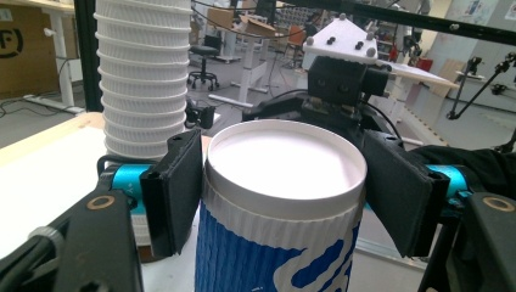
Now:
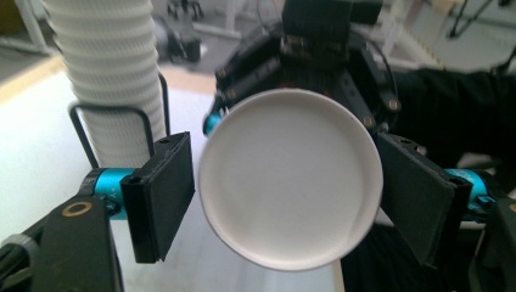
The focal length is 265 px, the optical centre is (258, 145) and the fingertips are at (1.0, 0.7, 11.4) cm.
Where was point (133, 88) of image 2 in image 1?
[160, 144]
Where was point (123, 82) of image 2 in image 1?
[152, 138]
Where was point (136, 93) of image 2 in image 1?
[162, 148]
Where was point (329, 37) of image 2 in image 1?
[344, 99]
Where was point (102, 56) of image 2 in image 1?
[139, 114]
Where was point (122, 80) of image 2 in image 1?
[152, 137]
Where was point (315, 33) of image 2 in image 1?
[333, 94]
